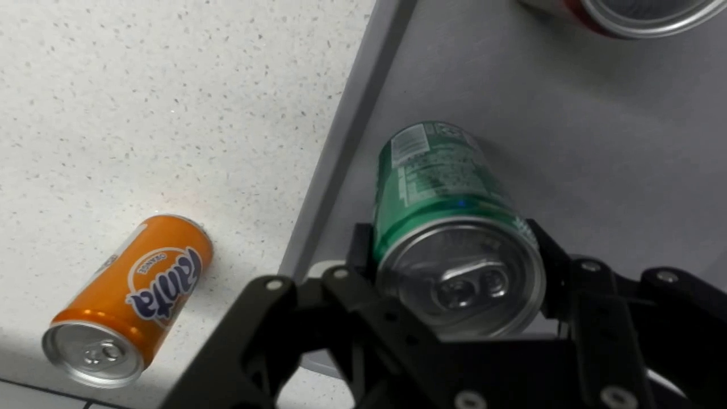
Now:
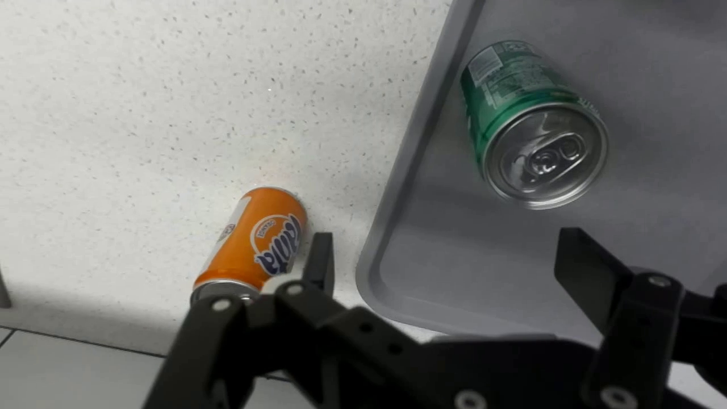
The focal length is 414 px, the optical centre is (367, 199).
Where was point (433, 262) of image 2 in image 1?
hidden
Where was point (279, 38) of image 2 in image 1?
[183, 58]
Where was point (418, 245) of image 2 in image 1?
hidden
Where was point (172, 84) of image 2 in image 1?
[64, 95]
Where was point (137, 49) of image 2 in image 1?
[23, 53]
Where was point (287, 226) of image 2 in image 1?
[181, 261]
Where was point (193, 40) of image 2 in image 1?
[88, 50]
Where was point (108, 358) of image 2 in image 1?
out of view
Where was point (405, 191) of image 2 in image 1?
[318, 232]
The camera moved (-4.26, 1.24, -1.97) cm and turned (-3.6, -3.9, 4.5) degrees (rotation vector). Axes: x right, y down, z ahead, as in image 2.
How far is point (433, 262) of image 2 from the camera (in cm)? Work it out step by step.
Match in image 1: hidden, so can't triangulate
Depth: about 36.4 cm
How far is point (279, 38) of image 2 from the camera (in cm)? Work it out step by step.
Match in image 1: (183, 58)
Lens distortion: small
With the camera's turn undone = (183, 58) rotated by (3.6, 3.9, -4.5) degrees = (201, 47)
Parallax in x = 201 - 279 = -78 px
Pixels from centre = 201 - 367 = -166 px
Depth = (focal length * move right - pixels from centre * move ahead) / parallax = (414 * (-4.26) - (-166) * (-1.97)) / (-78) = (-1763.64 - 327.02) / (-78) = -2090.66 / (-78) = 26.8 cm
